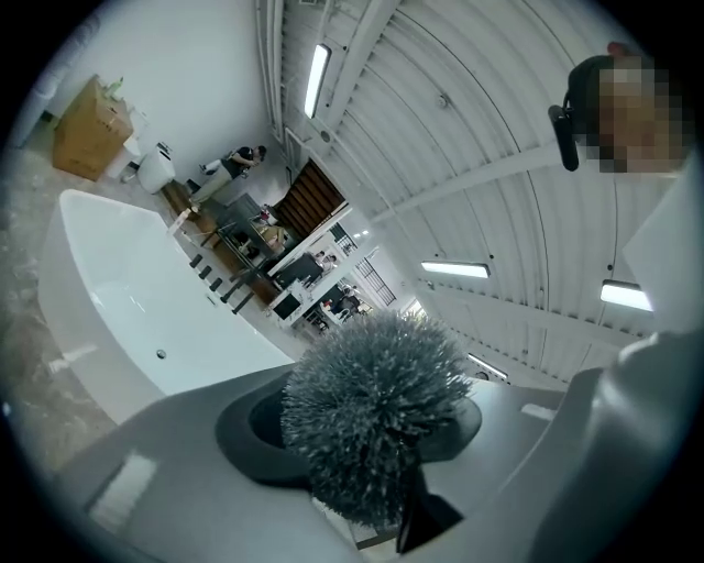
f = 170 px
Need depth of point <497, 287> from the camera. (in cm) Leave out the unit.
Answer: 194.4
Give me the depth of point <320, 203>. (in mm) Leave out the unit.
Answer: 3752
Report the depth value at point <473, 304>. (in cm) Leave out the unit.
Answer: 244.4
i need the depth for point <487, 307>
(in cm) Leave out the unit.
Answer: 217.5
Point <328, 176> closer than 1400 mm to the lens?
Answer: Nope.
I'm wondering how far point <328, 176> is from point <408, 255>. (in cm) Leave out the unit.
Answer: 232.7
